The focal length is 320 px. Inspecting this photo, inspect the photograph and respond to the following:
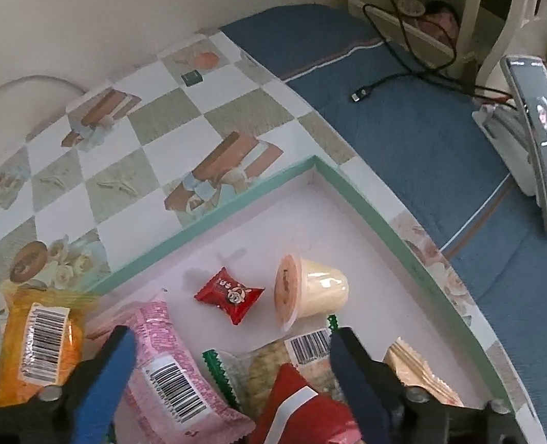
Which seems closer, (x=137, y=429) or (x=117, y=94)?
(x=137, y=429)

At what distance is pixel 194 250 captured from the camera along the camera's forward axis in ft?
0.701

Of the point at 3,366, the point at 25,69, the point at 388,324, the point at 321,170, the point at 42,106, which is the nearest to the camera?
the point at 3,366

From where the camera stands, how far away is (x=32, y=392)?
11.2cm

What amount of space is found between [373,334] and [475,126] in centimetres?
24.4

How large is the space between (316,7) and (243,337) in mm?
458

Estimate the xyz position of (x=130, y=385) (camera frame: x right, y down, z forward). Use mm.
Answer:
(-75, 87, 140)

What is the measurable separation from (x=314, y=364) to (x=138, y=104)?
30.1 centimetres

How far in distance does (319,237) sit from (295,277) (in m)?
0.057

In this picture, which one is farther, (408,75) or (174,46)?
(174,46)

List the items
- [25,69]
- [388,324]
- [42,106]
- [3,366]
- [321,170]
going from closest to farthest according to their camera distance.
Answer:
1. [3,366]
2. [388,324]
3. [321,170]
4. [25,69]
5. [42,106]

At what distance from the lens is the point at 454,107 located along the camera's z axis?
284 millimetres

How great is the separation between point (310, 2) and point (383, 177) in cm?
36.4

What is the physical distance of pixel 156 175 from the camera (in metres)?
0.253

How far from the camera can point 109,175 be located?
0.850ft

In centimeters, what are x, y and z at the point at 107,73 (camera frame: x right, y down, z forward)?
(-20.7, -19.9, 33.6)

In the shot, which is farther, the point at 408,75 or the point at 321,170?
the point at 408,75

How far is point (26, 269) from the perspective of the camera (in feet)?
0.713

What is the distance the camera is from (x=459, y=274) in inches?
7.88

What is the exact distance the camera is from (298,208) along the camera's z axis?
22.8cm

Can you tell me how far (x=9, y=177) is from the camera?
0.276 metres

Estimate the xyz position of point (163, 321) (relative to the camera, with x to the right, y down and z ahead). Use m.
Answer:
(-0.063, 0.058, 0.169)

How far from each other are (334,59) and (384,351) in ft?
0.983
